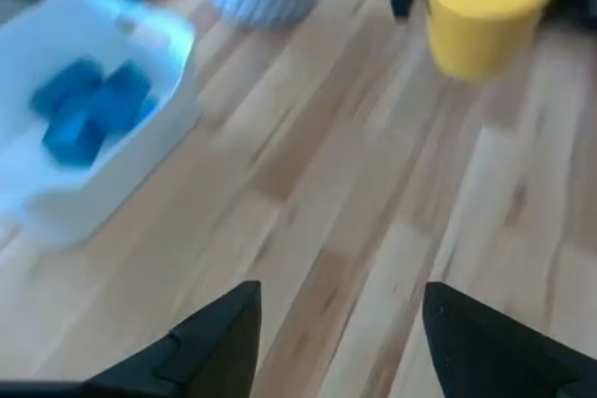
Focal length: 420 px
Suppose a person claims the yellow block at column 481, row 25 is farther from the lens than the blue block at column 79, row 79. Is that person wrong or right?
wrong
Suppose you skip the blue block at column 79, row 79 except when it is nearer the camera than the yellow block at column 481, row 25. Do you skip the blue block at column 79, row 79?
yes
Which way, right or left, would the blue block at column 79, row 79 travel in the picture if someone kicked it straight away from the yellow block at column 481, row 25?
left
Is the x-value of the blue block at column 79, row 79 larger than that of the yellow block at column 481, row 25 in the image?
no
